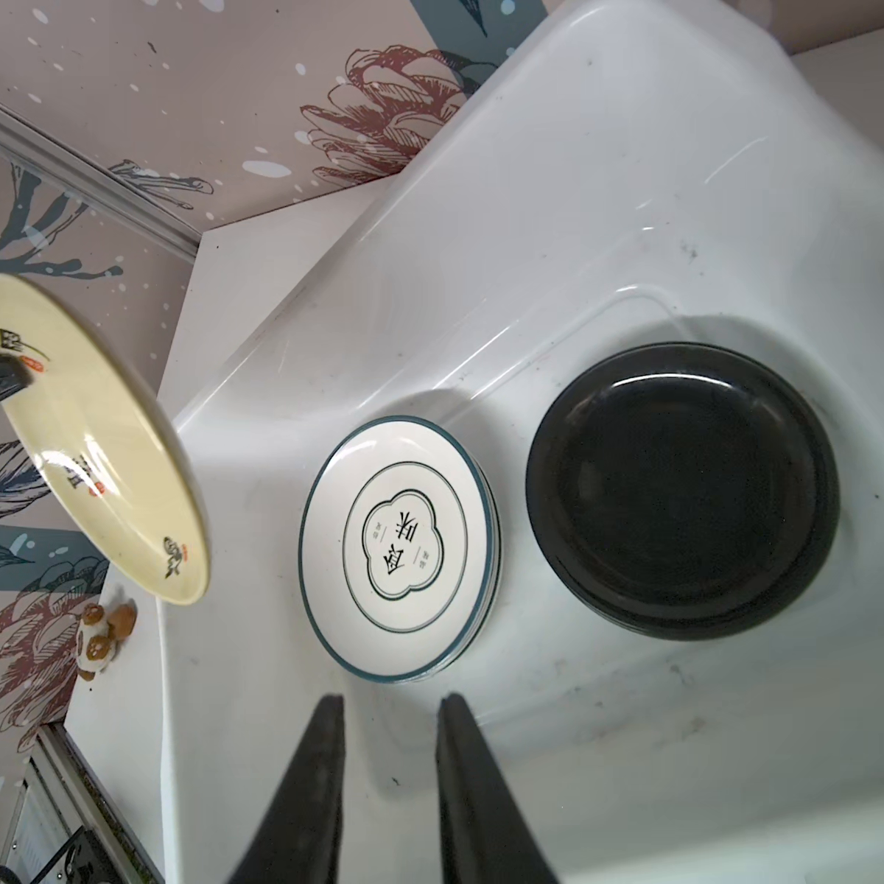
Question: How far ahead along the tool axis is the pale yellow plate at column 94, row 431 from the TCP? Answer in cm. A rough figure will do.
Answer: ~16 centimeters

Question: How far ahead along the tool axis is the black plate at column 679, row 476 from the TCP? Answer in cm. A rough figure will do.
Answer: ~17 centimeters

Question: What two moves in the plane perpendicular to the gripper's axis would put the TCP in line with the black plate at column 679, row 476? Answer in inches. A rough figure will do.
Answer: right: 6 inches, down: 2 inches

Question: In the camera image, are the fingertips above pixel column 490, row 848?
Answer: yes

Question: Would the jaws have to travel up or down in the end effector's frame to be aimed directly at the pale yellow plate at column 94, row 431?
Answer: down

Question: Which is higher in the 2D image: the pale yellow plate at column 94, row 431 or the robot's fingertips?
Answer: the pale yellow plate at column 94, row 431

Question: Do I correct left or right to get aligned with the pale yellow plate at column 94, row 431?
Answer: left

